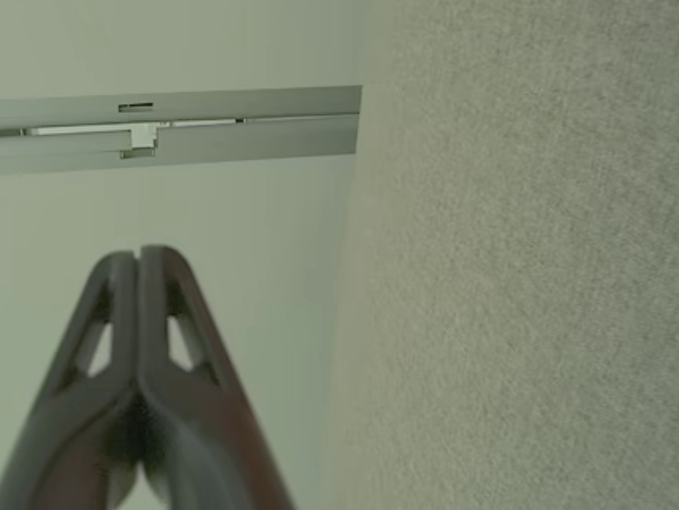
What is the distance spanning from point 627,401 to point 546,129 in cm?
6.7

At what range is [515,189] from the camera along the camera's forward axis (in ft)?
0.76

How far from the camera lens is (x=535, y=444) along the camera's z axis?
23.8 cm

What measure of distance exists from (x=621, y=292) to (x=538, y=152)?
0.04 meters

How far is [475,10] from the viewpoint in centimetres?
24.0

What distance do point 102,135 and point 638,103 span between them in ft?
1.17

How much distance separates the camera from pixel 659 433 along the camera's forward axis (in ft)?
0.63

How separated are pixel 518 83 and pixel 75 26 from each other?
30.8 cm

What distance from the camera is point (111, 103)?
1.538ft

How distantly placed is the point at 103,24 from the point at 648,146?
0.35 meters

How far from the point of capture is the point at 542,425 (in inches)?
9.19

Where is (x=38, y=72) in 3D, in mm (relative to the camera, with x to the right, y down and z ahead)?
(-178, -111, 447)

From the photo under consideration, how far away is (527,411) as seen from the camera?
0.24m

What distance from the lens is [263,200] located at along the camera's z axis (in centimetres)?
57.7

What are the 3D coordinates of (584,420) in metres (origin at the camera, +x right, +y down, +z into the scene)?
(0.057, 0.040, 0.217)

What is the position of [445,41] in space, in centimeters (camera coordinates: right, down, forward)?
(3.2, -6.6, 25.9)

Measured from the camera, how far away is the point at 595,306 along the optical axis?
8.15 inches
